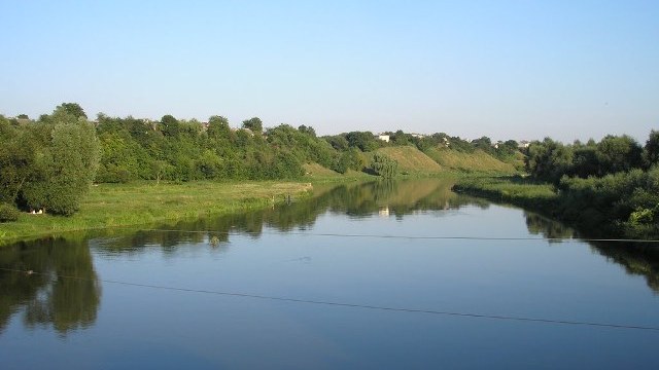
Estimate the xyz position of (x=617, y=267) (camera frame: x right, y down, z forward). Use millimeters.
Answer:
(8902, 2564, 20234)

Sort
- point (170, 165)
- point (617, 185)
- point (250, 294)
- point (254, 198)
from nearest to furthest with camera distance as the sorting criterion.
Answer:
point (250, 294)
point (617, 185)
point (254, 198)
point (170, 165)

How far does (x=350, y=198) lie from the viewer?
50906mm

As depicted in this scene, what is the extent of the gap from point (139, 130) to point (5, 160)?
3295 cm

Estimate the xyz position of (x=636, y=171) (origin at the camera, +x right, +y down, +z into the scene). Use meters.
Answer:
(13.91, -0.63, 29.61)

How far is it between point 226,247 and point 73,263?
559cm

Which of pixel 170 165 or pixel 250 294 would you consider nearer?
pixel 250 294

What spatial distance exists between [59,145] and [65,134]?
0.71 meters

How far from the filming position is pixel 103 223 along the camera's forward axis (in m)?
28.9

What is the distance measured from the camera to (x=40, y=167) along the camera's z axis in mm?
26438

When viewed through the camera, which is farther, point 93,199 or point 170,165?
point 170,165

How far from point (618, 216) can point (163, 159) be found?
128 feet

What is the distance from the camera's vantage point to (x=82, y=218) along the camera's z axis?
28.6 metres

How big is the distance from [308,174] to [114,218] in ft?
166

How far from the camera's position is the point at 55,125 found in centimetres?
2975

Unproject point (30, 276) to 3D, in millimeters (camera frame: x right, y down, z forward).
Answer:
(-8595, 2648, 18797)

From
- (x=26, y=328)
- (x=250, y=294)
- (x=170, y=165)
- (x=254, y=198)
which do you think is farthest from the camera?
(x=170, y=165)

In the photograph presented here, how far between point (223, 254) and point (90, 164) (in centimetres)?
1031

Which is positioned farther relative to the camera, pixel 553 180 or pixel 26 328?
pixel 553 180

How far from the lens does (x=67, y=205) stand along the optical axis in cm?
2766

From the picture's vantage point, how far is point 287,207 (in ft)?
136

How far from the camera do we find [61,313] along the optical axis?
1508 cm

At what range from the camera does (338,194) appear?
182 feet
